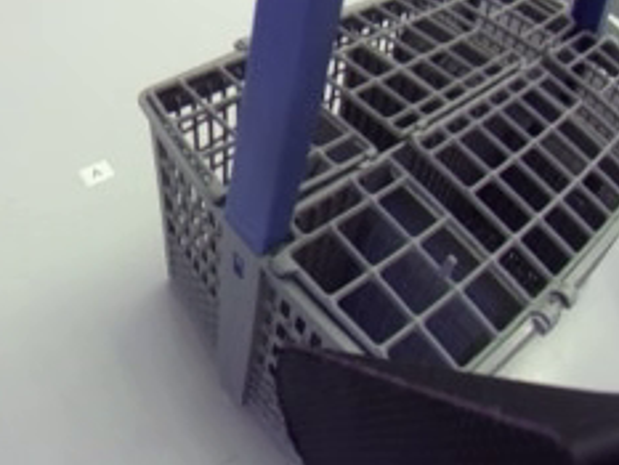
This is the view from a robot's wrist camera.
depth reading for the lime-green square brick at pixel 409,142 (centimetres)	Not visible
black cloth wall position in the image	No black cloth wall in view
